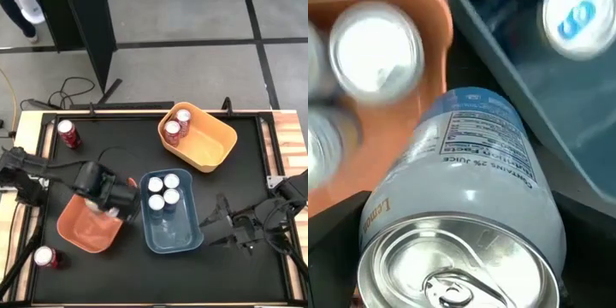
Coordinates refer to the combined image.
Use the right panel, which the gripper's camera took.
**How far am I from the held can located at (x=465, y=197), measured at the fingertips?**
4.0 cm.

